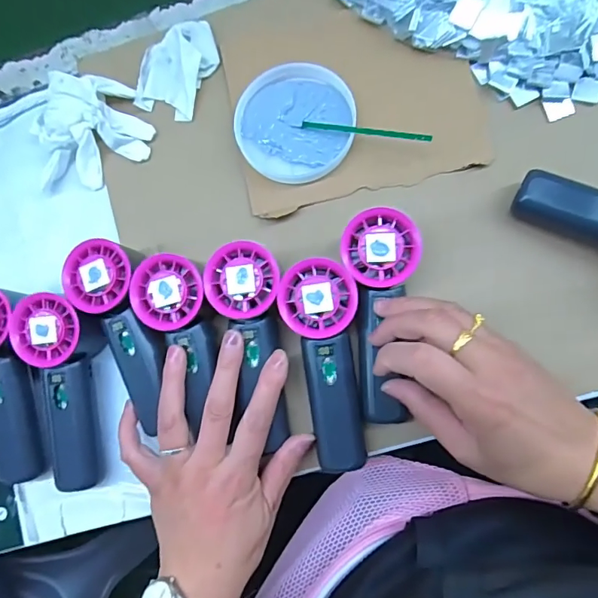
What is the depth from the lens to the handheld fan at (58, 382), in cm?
37.2
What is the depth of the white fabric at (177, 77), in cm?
40.9
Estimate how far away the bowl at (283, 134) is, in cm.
39.3
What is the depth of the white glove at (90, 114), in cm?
40.6
